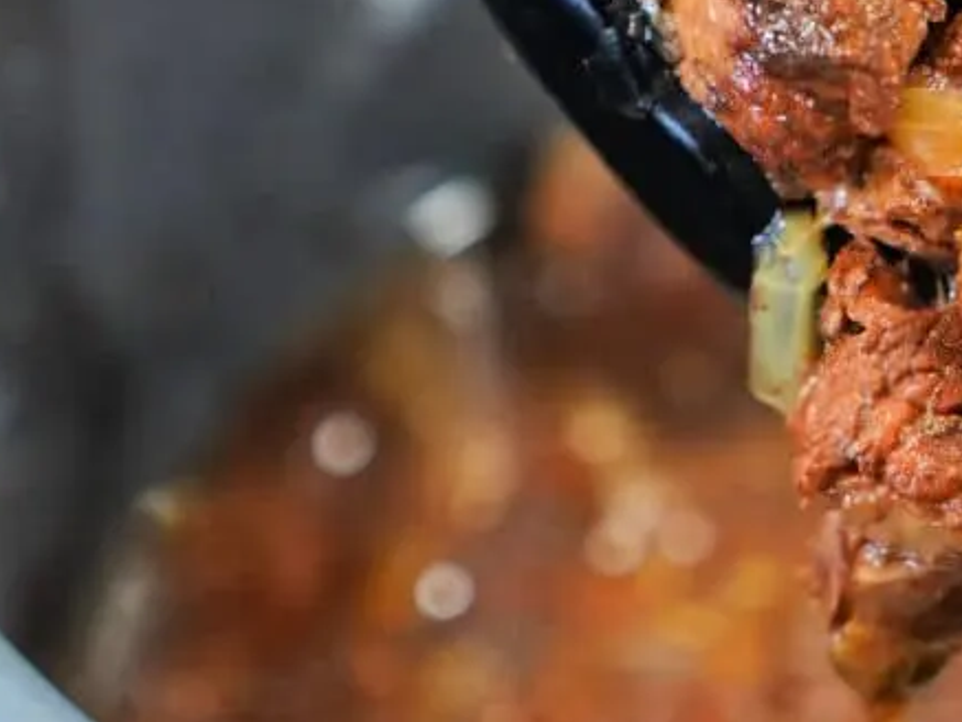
Q1. the depth at the seared beef cube located at x=930, y=491? Roughly is fine.
A1. 39 centimeters

